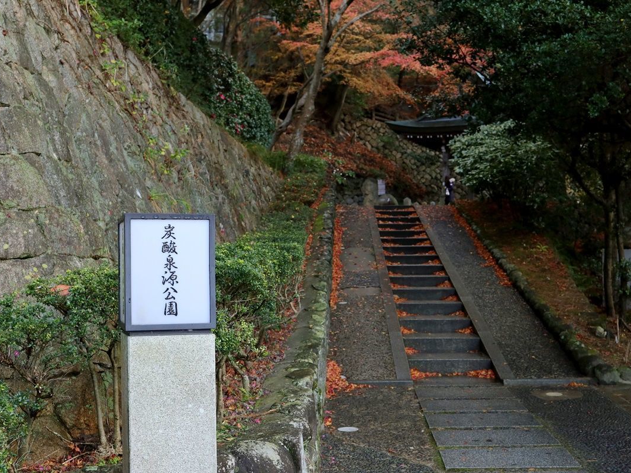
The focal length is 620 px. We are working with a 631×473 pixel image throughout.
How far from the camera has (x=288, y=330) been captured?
7.28 meters

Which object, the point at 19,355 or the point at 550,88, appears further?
the point at 550,88

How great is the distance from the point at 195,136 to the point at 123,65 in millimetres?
2198

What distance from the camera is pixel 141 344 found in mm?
2896

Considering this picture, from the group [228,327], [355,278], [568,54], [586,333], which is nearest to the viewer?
[228,327]

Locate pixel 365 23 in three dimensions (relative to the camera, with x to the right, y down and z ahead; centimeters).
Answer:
(181, -777, 2267)

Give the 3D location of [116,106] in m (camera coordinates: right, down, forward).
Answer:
(-2.33, -1.52, 7.33)

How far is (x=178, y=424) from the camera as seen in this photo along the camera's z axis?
9.68 feet

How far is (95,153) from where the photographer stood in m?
6.30

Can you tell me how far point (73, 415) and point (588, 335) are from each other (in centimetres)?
747

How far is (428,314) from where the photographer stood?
1010 centimetres

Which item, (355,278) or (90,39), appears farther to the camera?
(355,278)

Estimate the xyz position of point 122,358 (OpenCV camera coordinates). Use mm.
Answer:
(-936, 589, 3035)

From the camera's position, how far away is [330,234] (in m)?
13.5

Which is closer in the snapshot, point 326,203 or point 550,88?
point 550,88

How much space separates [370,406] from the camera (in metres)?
6.83

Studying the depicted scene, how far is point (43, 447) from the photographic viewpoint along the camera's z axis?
3720 mm

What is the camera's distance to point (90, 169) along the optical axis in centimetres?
605

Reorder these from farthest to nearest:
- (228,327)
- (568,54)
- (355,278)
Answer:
(355,278) > (568,54) > (228,327)

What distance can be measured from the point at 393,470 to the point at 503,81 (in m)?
6.37

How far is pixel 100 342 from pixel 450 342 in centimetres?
633

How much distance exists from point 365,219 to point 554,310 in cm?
705

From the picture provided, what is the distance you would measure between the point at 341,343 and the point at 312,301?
735 mm
